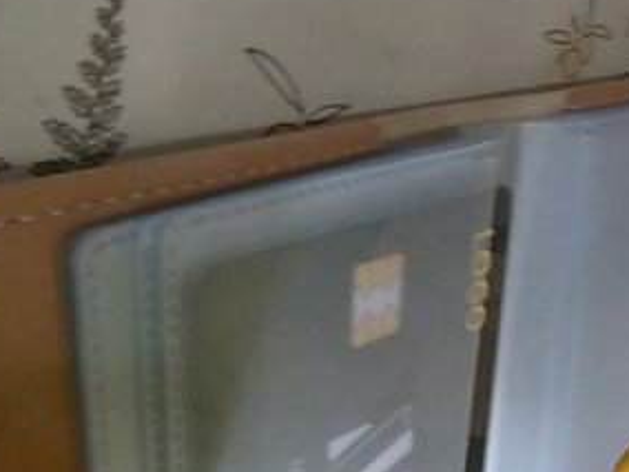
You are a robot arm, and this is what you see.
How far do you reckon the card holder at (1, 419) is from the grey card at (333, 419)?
4.2 cm

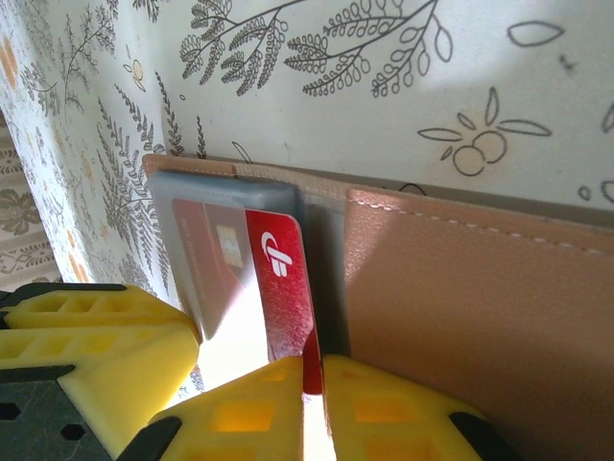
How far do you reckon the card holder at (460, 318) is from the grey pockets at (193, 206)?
7.9 cm

